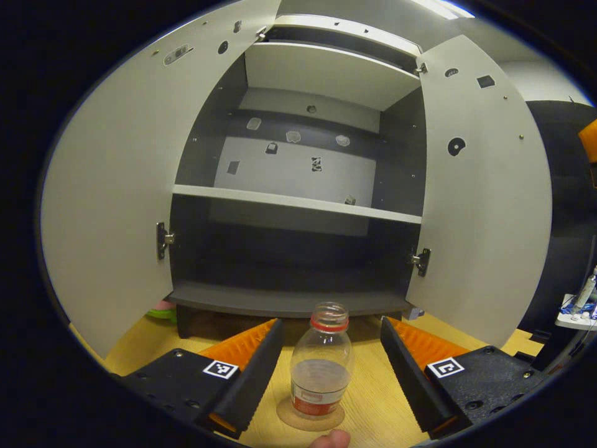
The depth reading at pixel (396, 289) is 39.1 cm.
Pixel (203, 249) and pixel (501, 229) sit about 62.2 cm from each other.
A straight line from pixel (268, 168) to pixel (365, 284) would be 45.1 cm long.
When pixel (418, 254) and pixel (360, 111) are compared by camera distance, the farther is pixel (360, 111).
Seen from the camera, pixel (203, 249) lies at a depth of 48.7 cm.
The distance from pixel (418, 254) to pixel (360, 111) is 57.3 cm.
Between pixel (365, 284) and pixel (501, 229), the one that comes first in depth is pixel (501, 229).
